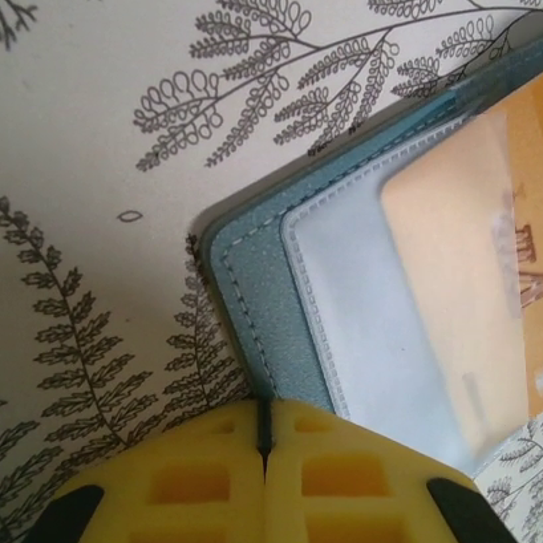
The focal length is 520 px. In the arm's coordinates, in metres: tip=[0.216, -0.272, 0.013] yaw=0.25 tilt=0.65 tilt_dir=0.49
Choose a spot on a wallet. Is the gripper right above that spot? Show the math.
Wallet: pixel (363, 316)
Where the gripper would land: (258, 419)
Offset right in the image: about 0.020 m
Offset up in the image: about 0.018 m
Image right, in the arm's axes = (cos(yaw), sin(yaw)) = (cos(0.25), sin(0.25)) = (0.969, 0.247)
Image up, in the arm's axes = (-sin(yaw), cos(yaw)) = (-0.247, 0.969)
Move = offset right * image right + offset up * image up = 0.020 * (0.969, 0.247) + 0.018 * (-0.247, 0.969) = (0.015, 0.022) m
New position = tip + move = (0.216, -0.272) + (0.015, 0.022) = (0.231, -0.250) m
Distance to move = sqrt(0.015^2 + 0.022^2) = 0.027 m
Lined up (within 0.02 m)? 0.027 >= 0.02, so no
